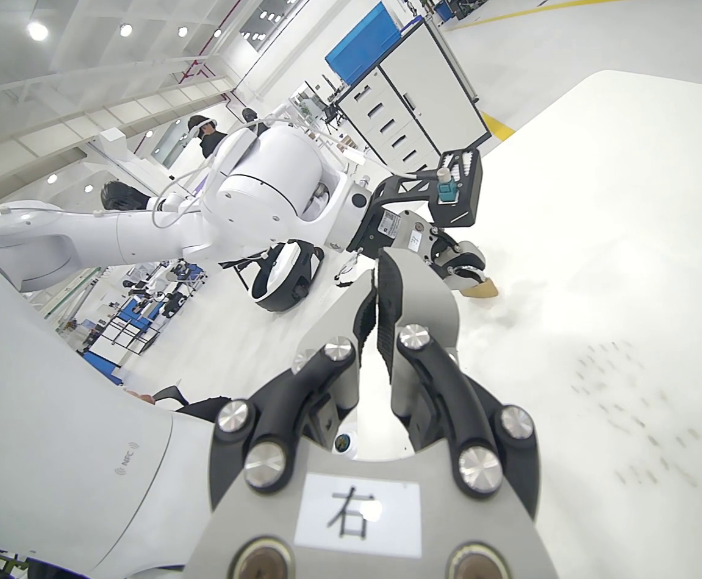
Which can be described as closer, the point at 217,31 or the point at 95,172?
the point at 95,172

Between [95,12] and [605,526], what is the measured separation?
5.830 metres

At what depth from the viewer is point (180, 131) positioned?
545.9 cm

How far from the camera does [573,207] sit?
33.3 centimetres

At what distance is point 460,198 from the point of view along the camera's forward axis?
0.216 metres

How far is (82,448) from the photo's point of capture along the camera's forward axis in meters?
0.333

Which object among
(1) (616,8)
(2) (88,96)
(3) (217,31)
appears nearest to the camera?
(1) (616,8)

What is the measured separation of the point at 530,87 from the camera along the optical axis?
2031 millimetres

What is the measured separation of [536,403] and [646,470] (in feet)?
0.286

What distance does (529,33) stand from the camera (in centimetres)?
262.5

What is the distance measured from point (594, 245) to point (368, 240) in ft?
0.793

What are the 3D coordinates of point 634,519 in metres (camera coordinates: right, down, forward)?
(0.183, 0.151, 0.167)

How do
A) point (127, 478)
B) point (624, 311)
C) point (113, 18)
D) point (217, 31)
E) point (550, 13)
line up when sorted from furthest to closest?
point (217, 31)
point (113, 18)
point (550, 13)
point (127, 478)
point (624, 311)

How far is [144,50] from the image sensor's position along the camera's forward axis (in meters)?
4.367

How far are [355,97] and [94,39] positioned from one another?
4.395 meters

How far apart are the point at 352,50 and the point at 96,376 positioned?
237.4cm

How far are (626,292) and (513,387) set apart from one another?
0.438 feet

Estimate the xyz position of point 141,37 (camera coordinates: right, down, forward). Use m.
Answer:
(-3.382, -4.025, 4.091)

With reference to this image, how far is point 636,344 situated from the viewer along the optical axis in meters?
0.217

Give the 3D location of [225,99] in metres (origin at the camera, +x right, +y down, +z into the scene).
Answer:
(-2.607, -3.949, 5.679)

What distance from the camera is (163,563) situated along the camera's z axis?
35.8 cm

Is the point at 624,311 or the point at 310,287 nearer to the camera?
the point at 624,311
